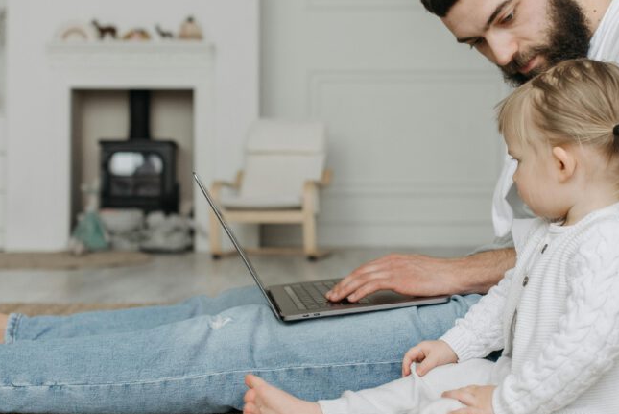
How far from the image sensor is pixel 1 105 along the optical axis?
4.94 meters

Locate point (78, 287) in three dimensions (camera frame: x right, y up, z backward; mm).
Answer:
(-864, -300, -3000)

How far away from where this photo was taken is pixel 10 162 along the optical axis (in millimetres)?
4528

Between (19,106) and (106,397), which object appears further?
(19,106)

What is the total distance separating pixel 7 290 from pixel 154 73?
6.31 feet

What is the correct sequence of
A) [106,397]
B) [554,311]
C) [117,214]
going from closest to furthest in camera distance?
[554,311] < [106,397] < [117,214]

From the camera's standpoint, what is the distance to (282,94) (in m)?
4.92

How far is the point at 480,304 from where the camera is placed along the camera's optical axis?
1182 mm

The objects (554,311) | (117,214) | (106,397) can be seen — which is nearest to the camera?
(554,311)

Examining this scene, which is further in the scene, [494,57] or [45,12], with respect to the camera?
[45,12]

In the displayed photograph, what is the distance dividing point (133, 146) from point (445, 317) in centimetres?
356

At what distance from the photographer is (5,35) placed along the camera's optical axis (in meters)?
4.77

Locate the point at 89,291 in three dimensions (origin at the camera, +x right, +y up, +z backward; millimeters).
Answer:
(-792, -303, -2894)

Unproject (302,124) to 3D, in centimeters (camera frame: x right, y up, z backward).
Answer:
(-4, 46, -447)

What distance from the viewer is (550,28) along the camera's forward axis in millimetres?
1305

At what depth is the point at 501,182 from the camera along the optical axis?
59.9 inches

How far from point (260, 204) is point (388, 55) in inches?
57.5

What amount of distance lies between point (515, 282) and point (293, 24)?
4.02m

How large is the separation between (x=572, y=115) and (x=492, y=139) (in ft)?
13.2

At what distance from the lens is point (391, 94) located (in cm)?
492

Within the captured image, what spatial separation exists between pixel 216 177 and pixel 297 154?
52 centimetres

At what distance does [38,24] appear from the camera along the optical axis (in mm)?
4547

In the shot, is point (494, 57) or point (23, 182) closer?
point (494, 57)
